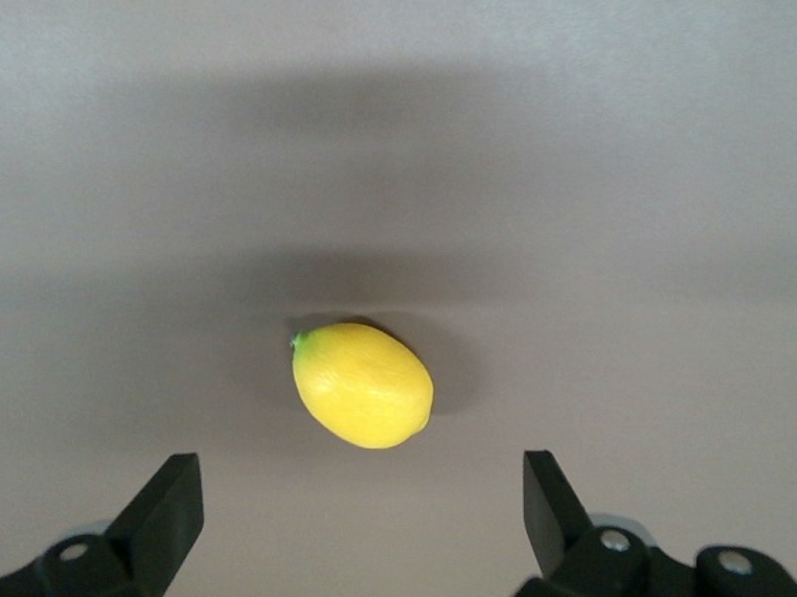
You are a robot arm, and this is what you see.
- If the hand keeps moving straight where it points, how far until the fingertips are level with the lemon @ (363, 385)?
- Around 12.0 centimetres.
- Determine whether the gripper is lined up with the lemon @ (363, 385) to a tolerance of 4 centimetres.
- Yep.
